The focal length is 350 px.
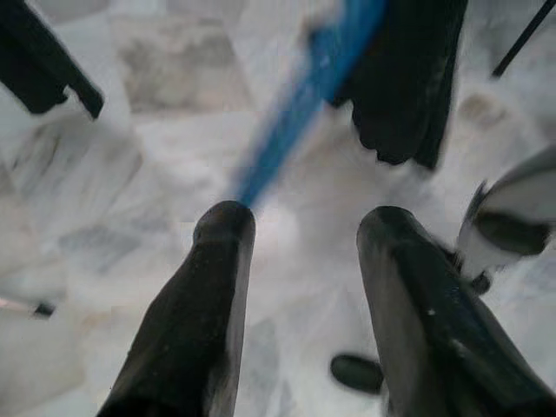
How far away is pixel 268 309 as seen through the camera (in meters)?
0.72

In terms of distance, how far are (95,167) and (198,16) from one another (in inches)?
19.53

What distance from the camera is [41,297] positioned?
2.485 ft

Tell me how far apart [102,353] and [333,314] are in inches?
18.97

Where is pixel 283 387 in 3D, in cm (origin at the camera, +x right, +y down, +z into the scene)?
(0.5, 34.0, 67.8)

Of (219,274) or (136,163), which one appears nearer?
(219,274)

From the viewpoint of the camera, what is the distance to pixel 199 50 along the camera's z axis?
0.92 m

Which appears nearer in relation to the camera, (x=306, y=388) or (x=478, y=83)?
(x=306, y=388)

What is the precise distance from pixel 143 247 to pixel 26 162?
0.40 m

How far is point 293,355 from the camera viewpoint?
27.30 inches

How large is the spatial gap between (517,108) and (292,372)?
83.4 centimetres

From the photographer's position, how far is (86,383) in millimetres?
698

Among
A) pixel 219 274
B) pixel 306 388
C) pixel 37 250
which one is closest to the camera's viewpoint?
pixel 219 274

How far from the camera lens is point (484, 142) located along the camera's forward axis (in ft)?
2.79

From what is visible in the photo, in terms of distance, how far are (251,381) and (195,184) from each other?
1.452ft

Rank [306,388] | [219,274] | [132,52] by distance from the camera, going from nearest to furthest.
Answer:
[219,274]
[306,388]
[132,52]

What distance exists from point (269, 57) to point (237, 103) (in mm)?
159

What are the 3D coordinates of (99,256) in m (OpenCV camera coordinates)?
(-0.407, 0.100, 0.776)

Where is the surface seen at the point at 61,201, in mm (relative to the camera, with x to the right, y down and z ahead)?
(-526, -26, 825)

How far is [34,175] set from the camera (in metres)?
0.85

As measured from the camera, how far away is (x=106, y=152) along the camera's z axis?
853 mm

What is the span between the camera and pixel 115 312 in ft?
2.41
